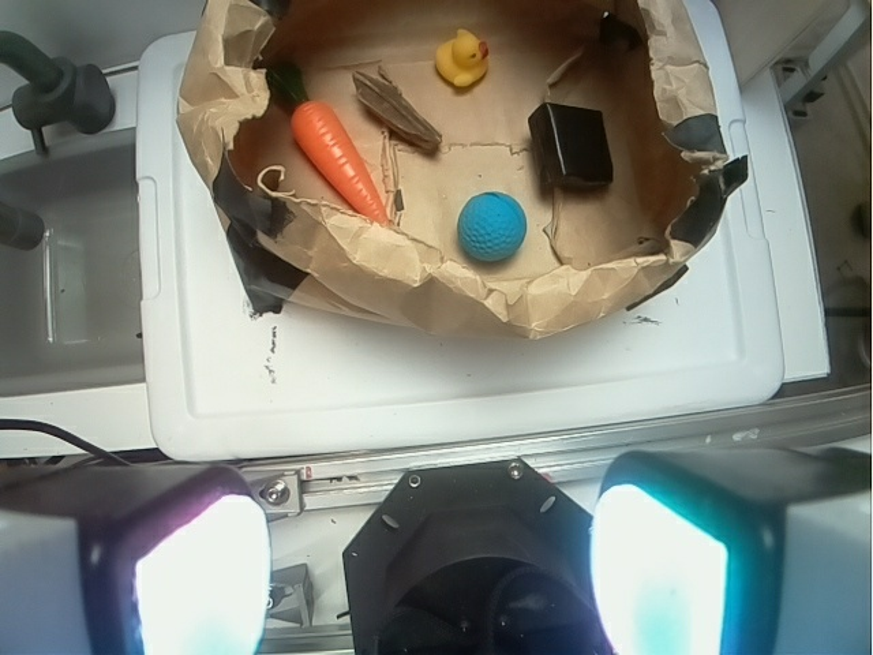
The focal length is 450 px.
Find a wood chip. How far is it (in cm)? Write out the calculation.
Position in the image: (396, 109)
Opposite edges: (358, 71), (432, 153)
Apparent size = √((432 - 358)² + (153 - 71)²) = 110 px
Physical size ≈ 6.8 cm
Distance = focal length × physical size / apparent size = 450 × 6.8 / 110 = 27.8 cm
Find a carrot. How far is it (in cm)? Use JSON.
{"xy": [338, 158], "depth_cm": 27.1}
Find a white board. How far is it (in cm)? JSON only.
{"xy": [450, 381], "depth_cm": 28.2}
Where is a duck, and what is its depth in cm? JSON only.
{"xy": [461, 57], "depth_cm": 27.8}
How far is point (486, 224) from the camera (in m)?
0.255
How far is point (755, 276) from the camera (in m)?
0.280
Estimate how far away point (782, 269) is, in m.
0.280
